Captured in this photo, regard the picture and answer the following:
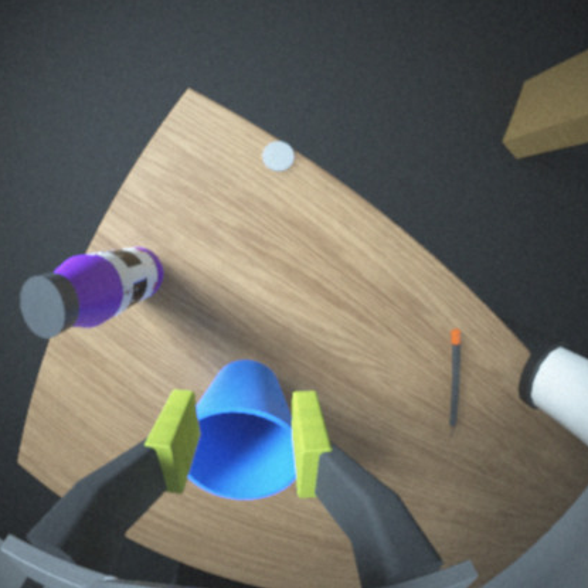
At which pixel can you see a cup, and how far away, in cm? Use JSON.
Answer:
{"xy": [244, 439], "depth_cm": 22.9}

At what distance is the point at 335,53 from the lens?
102.2 cm

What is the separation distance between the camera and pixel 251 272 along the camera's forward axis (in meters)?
0.239

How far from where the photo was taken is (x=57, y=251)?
107.8 cm

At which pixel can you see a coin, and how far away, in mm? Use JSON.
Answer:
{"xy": [278, 156], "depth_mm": 220}

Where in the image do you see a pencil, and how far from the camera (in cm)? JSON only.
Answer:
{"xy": [455, 377], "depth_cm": 26.9}

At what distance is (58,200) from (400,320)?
4.728 feet

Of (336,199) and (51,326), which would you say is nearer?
(51,326)

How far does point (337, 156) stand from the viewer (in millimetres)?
1119

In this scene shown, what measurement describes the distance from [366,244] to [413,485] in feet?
0.971

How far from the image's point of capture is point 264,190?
227mm

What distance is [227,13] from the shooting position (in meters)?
0.931

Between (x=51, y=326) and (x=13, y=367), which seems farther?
(x=13, y=367)

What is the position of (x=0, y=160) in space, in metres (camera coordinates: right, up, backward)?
(-1.499, 0.661, -0.937)

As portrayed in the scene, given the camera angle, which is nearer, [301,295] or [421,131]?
[301,295]

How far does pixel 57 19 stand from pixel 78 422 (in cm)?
199.8

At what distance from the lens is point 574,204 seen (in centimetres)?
127.6

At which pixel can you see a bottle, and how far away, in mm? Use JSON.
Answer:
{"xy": [89, 289], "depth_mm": 130}

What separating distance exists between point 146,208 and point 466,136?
4.826 ft

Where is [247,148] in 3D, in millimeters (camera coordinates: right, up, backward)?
(-35, 114, -219)

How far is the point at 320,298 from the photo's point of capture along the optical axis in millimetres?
248
